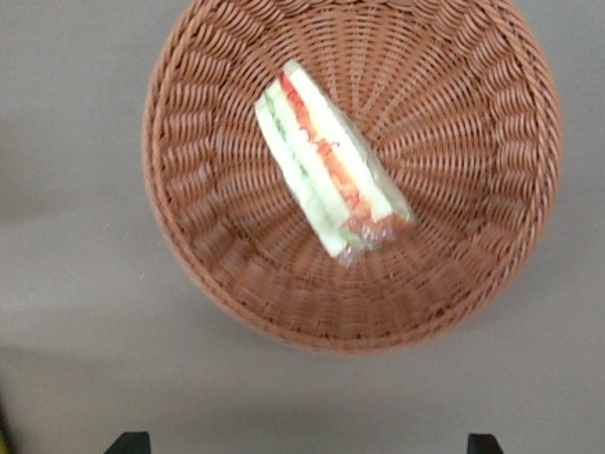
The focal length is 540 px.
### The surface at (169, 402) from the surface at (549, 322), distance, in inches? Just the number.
14.0

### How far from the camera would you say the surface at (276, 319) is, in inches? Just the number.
16.6

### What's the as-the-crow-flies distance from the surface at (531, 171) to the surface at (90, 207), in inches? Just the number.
14.0

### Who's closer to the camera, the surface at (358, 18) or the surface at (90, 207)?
surface at (358, 18)

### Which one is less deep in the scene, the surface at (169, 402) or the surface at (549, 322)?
surface at (549, 322)

